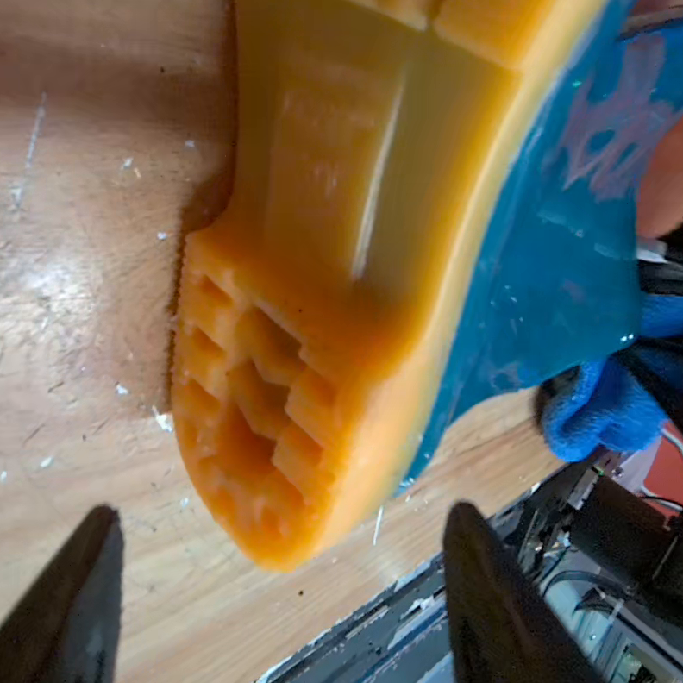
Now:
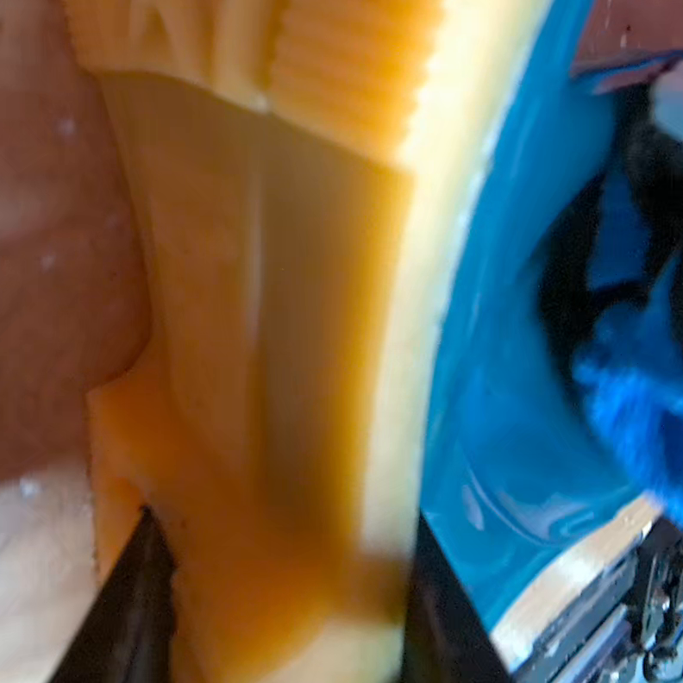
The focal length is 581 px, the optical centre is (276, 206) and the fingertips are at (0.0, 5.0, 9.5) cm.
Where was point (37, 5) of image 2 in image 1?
[188, 58]
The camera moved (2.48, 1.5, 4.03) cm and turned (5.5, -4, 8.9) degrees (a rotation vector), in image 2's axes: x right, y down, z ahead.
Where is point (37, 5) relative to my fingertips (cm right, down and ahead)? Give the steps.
In image 1: (188, 58)
Lens distortion: small
Without the rotation = (188, 58) rotated by (-5.5, 4, -8.9) degrees = (213, 129)
Shift in x = 213 − 37 = 176 px
Pixels from centre = 213 − 276 = -63 px
Depth = (focal length × move right − pixels from centre × move ahead) / shift = (581 × 2.48 − (-63) × 4.03) / 176 = (1440.88 − (-253.89)) / 176 = 1694.77 / 176 = 9.6 cm
Right of the camera ≈ -4.0 cm
Down from the camera ≈ -3.1 cm
Offset = (right, down, depth) − fingertips = (-4.0, -3.1, 9.6) − (0.0, 5.0, 9.5) = (-4.0, -8.1, 0.1) cm
Between the fingers? no
